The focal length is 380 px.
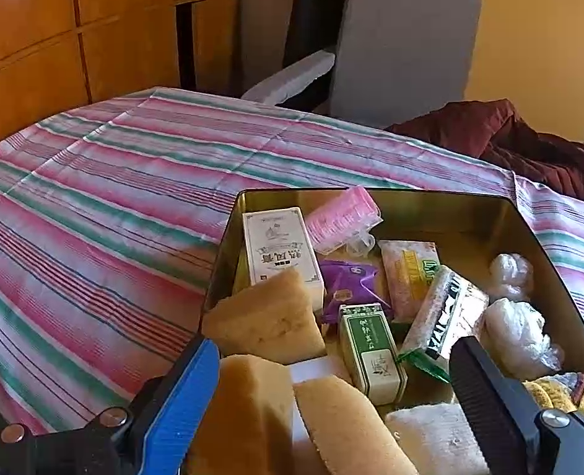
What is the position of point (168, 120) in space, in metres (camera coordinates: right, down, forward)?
(-0.218, -0.200, 0.617)

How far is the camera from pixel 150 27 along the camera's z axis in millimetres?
940

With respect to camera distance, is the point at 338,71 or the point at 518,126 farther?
the point at 338,71

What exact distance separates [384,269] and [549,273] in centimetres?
14.9

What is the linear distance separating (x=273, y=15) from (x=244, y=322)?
1.388 m

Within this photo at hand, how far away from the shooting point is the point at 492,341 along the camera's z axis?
24.8cm

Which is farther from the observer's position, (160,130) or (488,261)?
(160,130)

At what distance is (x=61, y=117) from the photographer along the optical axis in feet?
2.172

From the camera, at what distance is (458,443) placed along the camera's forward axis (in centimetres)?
16.9

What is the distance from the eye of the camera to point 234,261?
0.311 metres

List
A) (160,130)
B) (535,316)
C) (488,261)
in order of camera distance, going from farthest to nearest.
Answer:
(160,130) > (488,261) > (535,316)

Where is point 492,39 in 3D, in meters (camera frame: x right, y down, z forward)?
(0.509, -0.521, 0.795)

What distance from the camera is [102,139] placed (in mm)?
577

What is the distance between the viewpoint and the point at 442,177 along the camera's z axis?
470 mm

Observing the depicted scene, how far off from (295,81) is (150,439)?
2.841 ft

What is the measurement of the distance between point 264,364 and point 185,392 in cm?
10.3

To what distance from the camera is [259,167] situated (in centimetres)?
48.8

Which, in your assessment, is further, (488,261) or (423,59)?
(423,59)

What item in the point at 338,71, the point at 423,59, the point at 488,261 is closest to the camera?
the point at 488,261

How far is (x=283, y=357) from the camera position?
23.8 centimetres

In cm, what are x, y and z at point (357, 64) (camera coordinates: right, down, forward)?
(17.7, -49.1, 99.1)

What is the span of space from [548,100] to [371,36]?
51.6 cm

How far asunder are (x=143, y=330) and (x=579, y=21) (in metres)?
1.139
